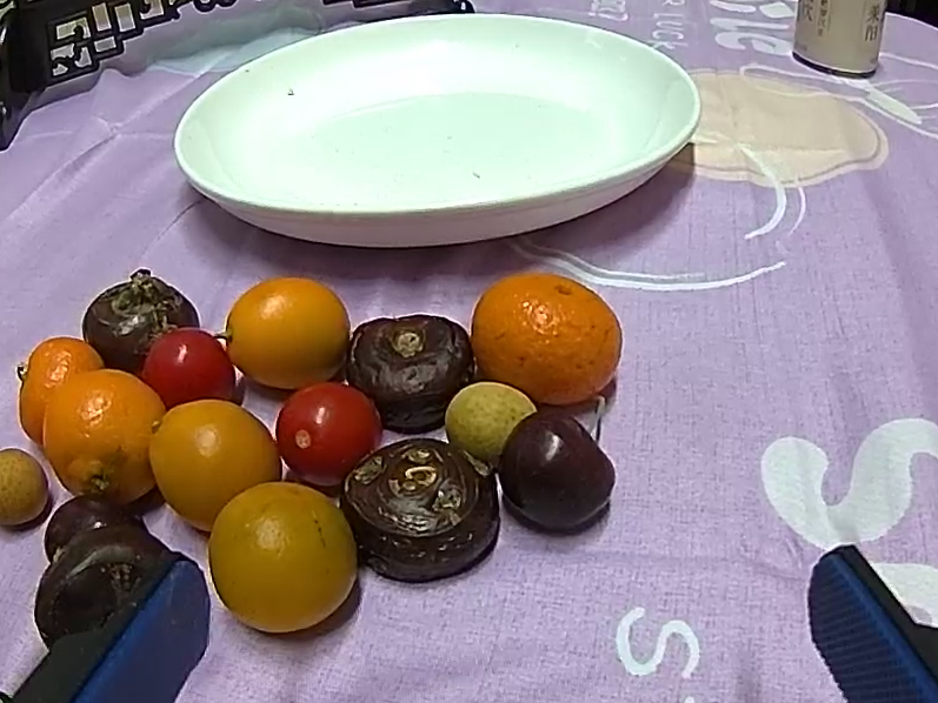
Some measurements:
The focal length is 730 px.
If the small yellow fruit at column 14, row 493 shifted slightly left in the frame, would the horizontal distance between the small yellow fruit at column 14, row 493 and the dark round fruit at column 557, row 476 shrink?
no
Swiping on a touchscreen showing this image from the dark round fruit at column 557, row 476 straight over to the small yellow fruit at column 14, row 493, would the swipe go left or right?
left
